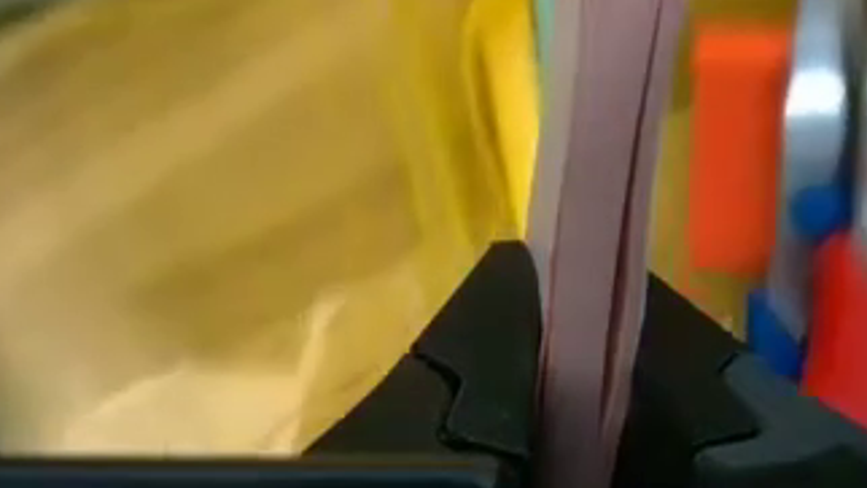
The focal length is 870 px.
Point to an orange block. (741,146)
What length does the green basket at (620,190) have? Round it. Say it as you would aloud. green basket not visible
